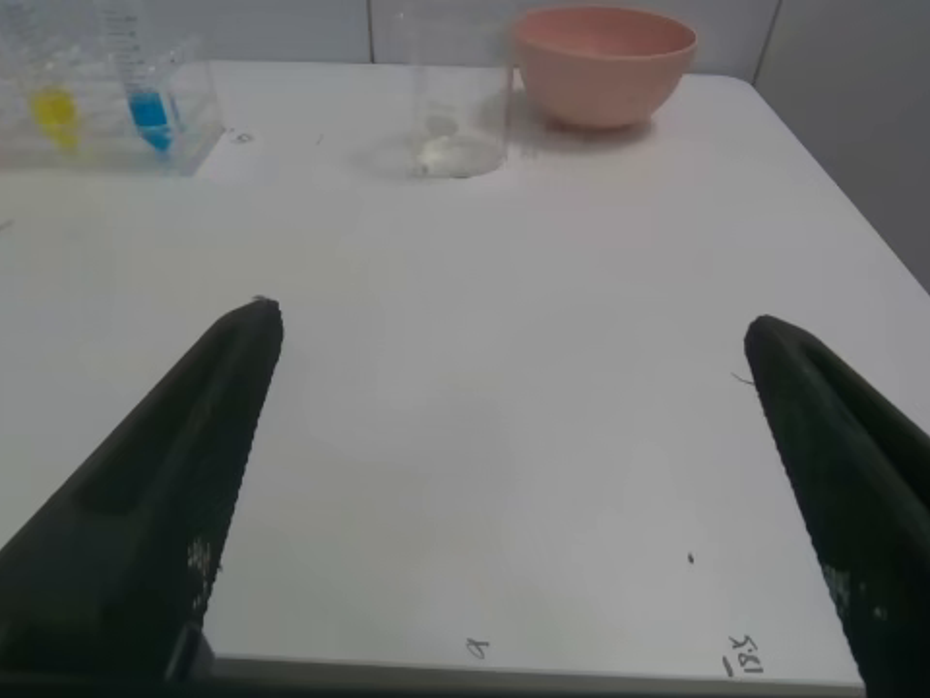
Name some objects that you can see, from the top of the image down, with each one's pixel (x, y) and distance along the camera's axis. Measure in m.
1. clear plastic test tube: [126, 35], 0.408 m
2. pink bowl: [586, 66], 0.463 m
3. clear glass beaker: [462, 66], 0.434 m

